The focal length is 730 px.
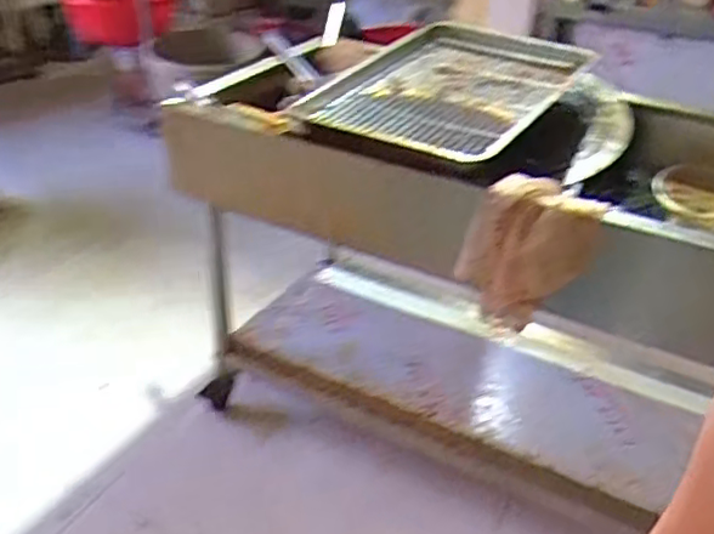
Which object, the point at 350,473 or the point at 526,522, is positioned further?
the point at 350,473

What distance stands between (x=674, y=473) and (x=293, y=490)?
2.516 ft

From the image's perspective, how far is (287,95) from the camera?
1.672 m

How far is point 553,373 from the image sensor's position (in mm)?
1669

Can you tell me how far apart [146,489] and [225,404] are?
9.95 inches

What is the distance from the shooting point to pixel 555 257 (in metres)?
1.091

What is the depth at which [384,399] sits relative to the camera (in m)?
1.587

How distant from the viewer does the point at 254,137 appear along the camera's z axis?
4.155 ft

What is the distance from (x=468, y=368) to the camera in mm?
1674

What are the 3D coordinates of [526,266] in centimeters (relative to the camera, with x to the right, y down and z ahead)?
(25.7, -0.1, 110.0)

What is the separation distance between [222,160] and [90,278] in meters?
1.354

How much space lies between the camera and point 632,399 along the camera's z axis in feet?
5.186

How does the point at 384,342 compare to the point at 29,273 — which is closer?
the point at 384,342

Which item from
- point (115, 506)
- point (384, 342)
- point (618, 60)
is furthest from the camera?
point (618, 60)

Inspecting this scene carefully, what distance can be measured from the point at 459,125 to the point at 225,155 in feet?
1.354

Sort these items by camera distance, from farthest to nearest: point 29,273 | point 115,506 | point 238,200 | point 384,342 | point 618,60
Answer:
point 29,273
point 618,60
point 384,342
point 115,506
point 238,200

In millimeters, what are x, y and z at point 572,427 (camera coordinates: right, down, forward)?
(452, 337, 1523)

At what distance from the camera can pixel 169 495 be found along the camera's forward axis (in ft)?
5.234

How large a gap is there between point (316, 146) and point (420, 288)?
800 mm

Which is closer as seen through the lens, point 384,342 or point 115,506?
point 115,506

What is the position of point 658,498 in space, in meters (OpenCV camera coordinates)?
(0.583, 0.447, 1.405)

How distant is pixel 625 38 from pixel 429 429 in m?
1.311

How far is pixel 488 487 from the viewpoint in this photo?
1.439m
